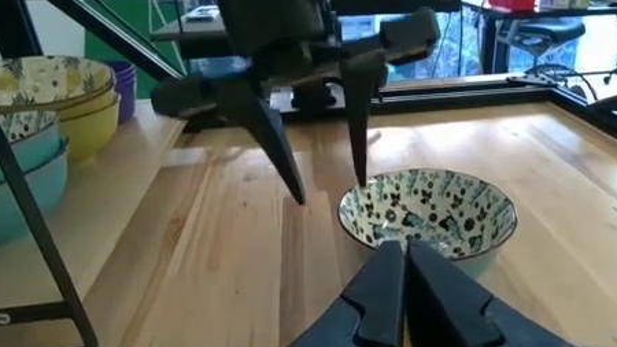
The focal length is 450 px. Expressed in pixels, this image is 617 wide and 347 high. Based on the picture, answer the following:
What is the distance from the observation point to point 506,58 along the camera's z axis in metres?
3.12

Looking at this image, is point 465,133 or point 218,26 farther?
point 218,26

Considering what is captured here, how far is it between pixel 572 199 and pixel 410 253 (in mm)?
375

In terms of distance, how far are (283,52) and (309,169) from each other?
0.24 m

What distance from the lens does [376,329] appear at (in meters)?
0.06

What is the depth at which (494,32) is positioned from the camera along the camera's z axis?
2.43 meters

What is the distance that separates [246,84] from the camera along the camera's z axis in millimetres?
283

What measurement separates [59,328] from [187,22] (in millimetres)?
1022

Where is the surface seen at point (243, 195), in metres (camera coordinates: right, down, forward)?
(-0.064, 0.022, 0.461)

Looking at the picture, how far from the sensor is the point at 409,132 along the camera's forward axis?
57.7 centimetres

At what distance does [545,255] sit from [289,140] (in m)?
0.35

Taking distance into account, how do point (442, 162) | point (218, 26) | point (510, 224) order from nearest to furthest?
point (510, 224), point (442, 162), point (218, 26)

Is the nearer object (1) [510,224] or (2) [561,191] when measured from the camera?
(1) [510,224]

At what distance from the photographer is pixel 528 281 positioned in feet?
0.98

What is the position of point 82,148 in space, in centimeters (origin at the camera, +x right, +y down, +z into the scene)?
(-19.5, -2.1, 41.6)

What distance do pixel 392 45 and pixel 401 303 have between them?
0.718ft

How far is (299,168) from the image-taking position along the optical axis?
19.99 inches

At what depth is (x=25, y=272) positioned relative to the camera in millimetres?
290

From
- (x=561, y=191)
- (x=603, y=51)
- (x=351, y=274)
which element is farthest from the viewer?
(x=603, y=51)

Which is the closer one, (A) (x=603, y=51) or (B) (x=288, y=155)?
(B) (x=288, y=155)

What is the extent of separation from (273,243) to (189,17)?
106.1 centimetres

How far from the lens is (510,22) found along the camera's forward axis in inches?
103.43

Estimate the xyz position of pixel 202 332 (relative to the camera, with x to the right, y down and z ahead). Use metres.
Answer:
(-0.067, 0.102, 0.293)
